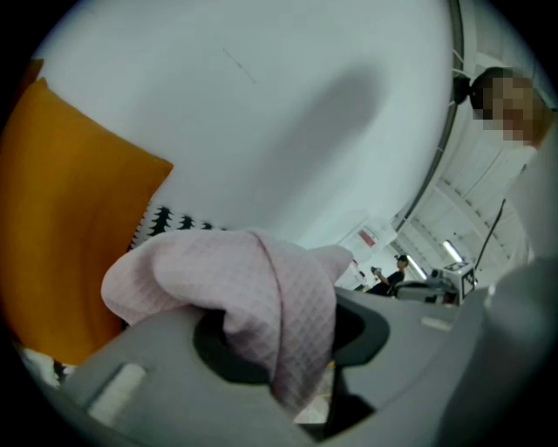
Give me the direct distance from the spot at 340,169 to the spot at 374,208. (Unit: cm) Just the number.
81.8
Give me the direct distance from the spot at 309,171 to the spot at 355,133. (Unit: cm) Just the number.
24.7
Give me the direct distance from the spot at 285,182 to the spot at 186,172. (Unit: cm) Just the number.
30.1
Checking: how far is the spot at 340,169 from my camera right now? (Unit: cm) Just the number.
51.8
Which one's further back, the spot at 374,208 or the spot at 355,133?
spot at 374,208
